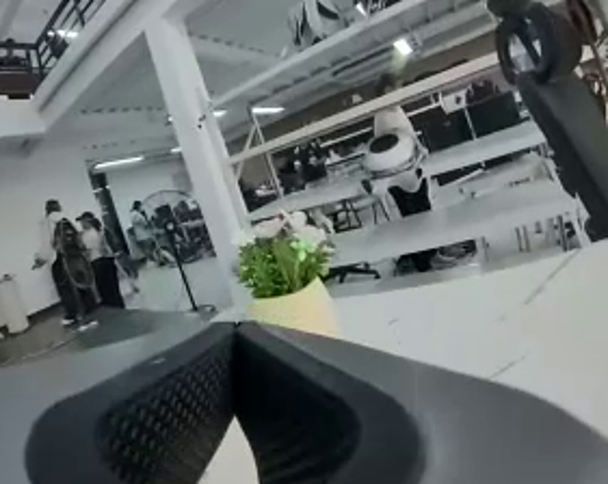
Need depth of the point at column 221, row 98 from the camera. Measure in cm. roughly 197.8 cm
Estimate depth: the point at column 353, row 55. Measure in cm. roughly 201.1 cm
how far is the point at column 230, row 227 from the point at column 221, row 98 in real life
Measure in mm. roughly 900 mm
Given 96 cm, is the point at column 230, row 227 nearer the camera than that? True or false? false
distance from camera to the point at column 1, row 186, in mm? roughly 3383 mm
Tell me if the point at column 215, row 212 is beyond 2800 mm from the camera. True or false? false
